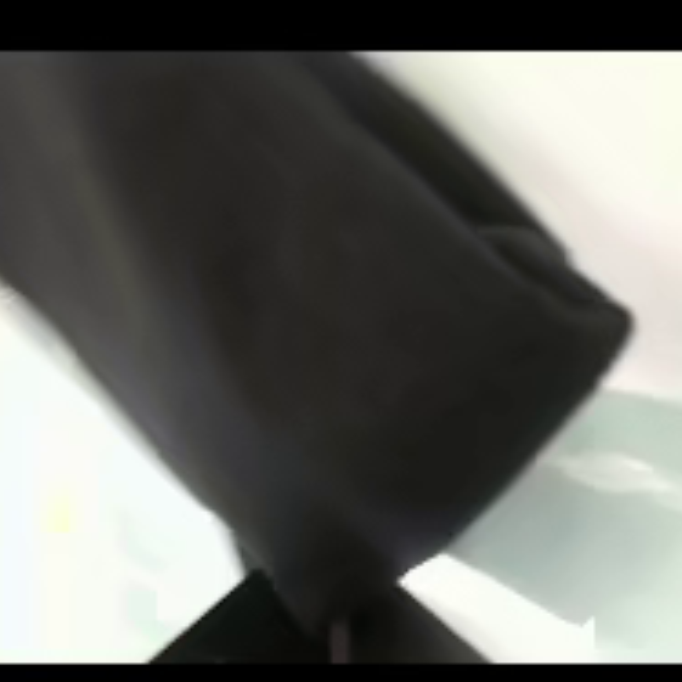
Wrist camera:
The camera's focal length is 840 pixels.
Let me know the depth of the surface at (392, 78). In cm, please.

It's 21 cm away.

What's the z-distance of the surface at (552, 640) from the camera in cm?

Roughly 21 cm from the viewpoint.

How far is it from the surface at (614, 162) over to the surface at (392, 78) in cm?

They're about 6 cm apart.

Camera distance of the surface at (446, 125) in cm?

About 20 cm.

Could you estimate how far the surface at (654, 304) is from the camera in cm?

Around 17 cm.

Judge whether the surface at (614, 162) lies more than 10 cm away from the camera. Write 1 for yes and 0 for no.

1

